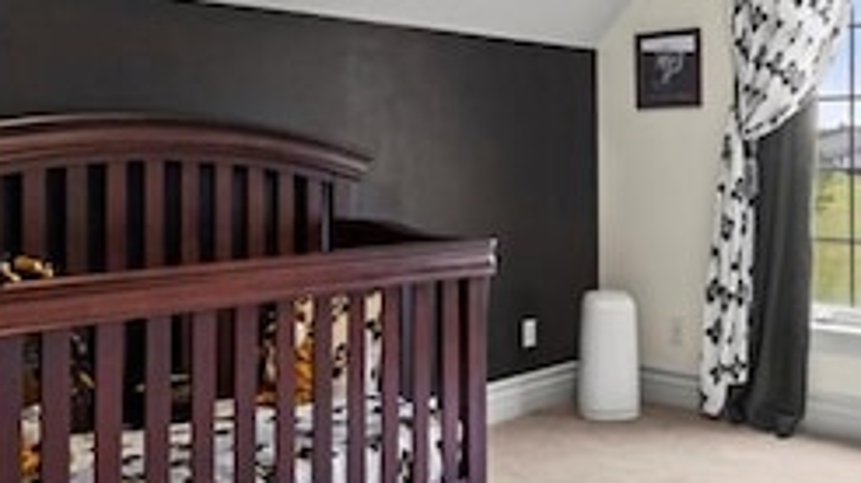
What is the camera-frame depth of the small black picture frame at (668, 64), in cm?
441.0
